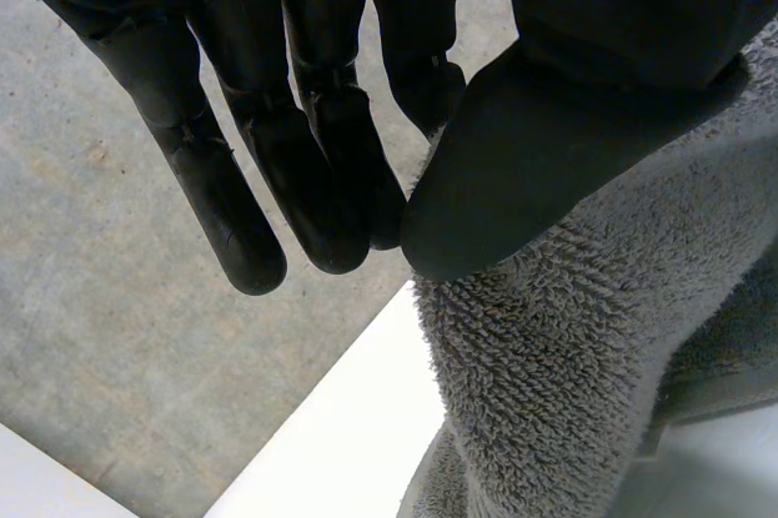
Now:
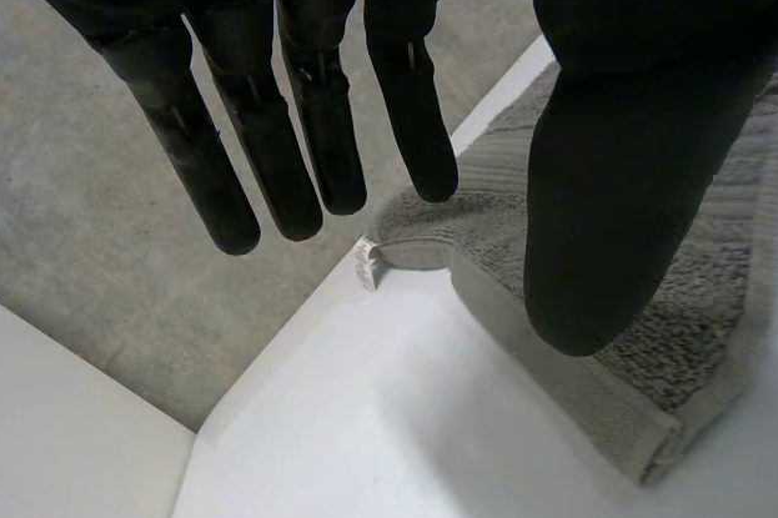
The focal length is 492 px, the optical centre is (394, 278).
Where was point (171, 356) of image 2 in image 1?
[163, 468]
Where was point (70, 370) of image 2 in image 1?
[64, 488]
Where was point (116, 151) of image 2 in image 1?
[122, 278]
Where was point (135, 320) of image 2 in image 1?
[130, 434]
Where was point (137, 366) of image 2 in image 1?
[130, 479]
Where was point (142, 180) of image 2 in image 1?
[144, 303]
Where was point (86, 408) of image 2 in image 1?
out of view
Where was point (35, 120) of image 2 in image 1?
[50, 252]
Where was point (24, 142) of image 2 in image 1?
[38, 272]
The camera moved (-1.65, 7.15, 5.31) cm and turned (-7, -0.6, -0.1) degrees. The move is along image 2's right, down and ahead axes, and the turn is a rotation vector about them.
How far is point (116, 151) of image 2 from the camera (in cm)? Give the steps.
Match in image 1: (122, 278)
Lens distortion: small
With the camera's turn undone = (122, 278) rotated by (7, 0.6, 0.1) degrees = (127, 217)
Disparity in y = 217 - 151 = 66 px
Pixels from centre = 217 - 278 = -61 px
Depth = (focal length · move down - pixels from centre · move ahead) / disparity = (492 · 7.15 - (-61) · 5.31) / 66 = (3517.8 - (-323.91)) / 66 = 3841.71 / 66 = 58.2 cm
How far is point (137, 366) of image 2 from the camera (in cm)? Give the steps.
Match in image 1: (130, 479)
Lens distortion: small
With the camera's turn undone = (130, 479) rotated by (7, 0.6, 0.1) degrees = (147, 411)
Disparity in y = 411 - 366 = 45 px
Pixels from centre = 411 - 278 = 133 px
Depth = (focal length · move down - pixels from centre · move ahead) / disparity = (492 · 7.15 - 133 · 5.31) / 45 = (3517.8 - 706.23) / 45 = 2811.57 / 45 = 62.5 cm
